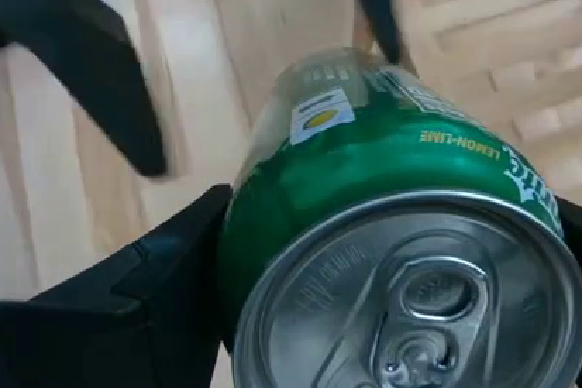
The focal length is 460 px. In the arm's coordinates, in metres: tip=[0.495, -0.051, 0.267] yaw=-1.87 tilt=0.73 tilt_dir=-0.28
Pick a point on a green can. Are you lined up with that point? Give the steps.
Green can: pixel (395, 208)
Spot straight below the gripper: (395, 210)
Offset right in the picture ≈ -0.003 m
Offset up in the picture ≈ -0.009 m
Picture right, in the arm's axes = (cos(yaw), sin(yaw)) = (cos(-1.87), sin(-1.87)) = (-0.295, -0.956)
Picture up, in the arm's axes = (-sin(yaw), cos(yaw)) = (0.956, -0.295)
Move = offset right × picture right + offset up × picture up = -0.003 × (-0.295, -0.956) + (-0.009) × (0.956, -0.295) = (-0.008, 0.006) m
Goal = tip + move = (0.495, -0.051) + (-0.008, 0.006) = (0.487, -0.045) m
Distance to move = √((-0.008)² + 0.006²) = 0.010 m
Lined up (within 0.02 m)? 0.010 < 0.02, so yes
